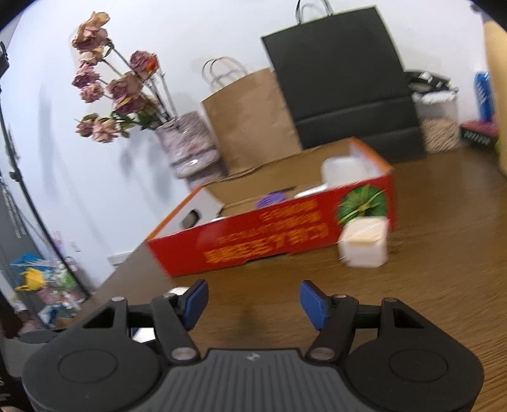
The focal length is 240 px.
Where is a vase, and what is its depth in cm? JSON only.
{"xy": [185, 138], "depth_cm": 52.0}
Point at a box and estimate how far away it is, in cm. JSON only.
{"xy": [217, 228], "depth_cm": 27.5}
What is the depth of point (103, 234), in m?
1.082
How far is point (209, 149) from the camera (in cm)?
55.7
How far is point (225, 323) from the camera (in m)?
0.223
